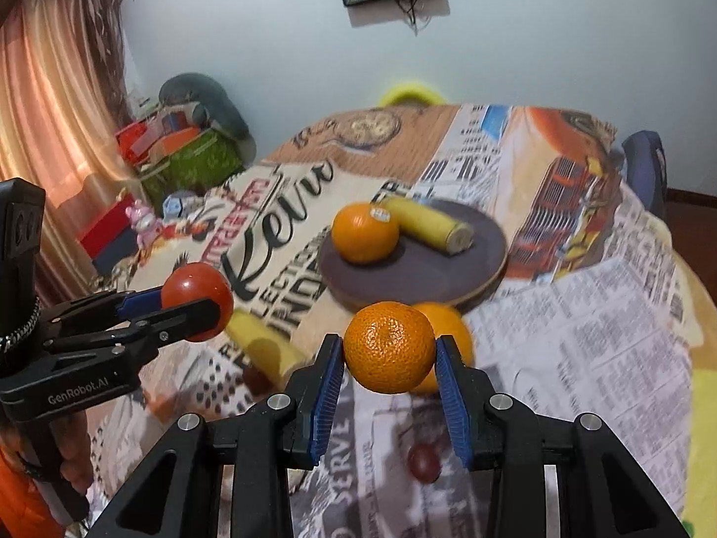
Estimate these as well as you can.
(1) I'd like to know the width of the orange @ x=388, y=340.
Solution: 3.4 centimeters
(2) Give me the direct distance from the orange @ x=388, y=340 to the red tomato @ x=196, y=280.
Solution: 11.9 centimeters
(3) Estimate the distance from the camera to the red tomato @ x=196, y=280.
Solution: 15.1 centimeters
(4) Tell me the distance from the viewpoint to the orange @ x=388, y=340.
Solution: 10.8 centimeters
